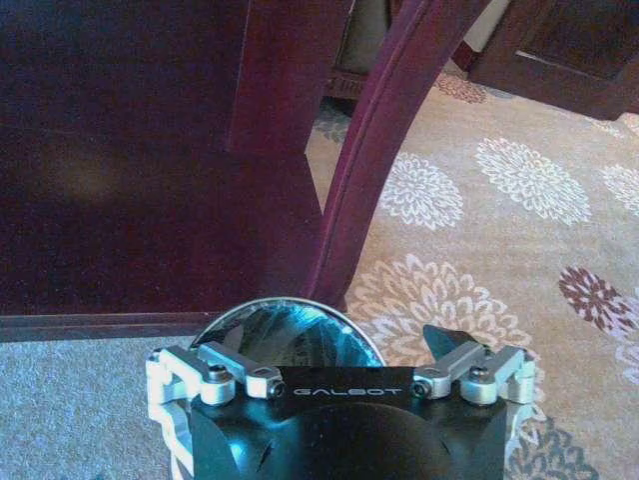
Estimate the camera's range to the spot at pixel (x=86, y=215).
67.3 centimetres.

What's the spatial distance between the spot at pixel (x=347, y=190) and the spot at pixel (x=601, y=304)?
89.3 centimetres.

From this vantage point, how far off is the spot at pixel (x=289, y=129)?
87.0 centimetres.

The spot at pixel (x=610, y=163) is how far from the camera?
165.6 centimetres.

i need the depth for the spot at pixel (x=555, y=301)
98.2 centimetres.

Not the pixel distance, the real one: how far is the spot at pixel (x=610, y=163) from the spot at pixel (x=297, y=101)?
154.2 centimetres.

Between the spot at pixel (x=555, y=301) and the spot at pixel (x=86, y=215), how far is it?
106.9 centimetres.

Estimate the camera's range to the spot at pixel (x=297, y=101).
82.2 centimetres.

